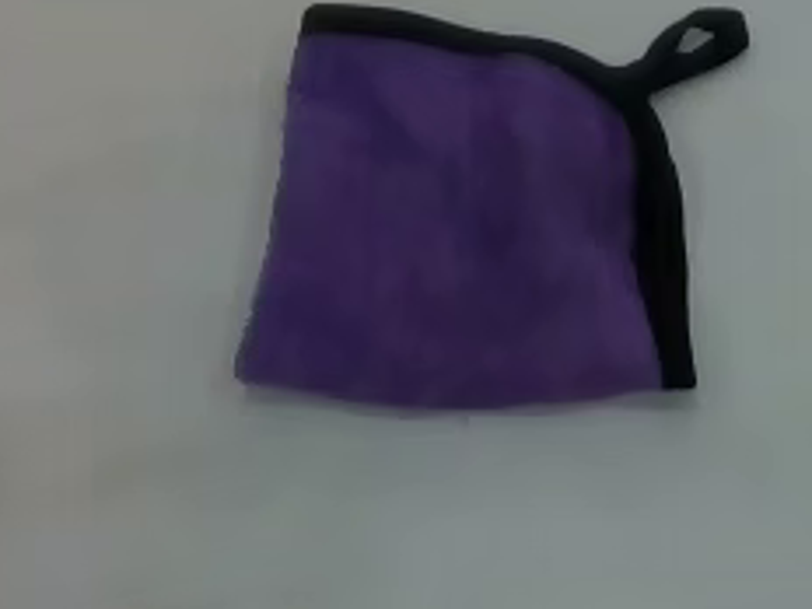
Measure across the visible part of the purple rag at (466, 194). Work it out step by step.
Real size ≈ 11.1 cm
Opposite edges: (281, 165), (682, 228)
Apparent size = √((682 − 281)² + (228 − 165)²) = 406 px
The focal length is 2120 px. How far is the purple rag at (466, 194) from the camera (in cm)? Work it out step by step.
Distance from the camera = focal length × real size ÷ apparent size = 2120 × 11.1 ÷ 406 = 58.0 cm
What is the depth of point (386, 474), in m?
0.547
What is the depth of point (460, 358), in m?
0.560
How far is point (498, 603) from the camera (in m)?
0.527
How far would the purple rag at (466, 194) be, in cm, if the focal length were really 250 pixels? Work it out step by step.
Distance from the camera = focal length × real size ÷ apparent size = 250 × 11.1 ÷ 406 = 6.8 cm
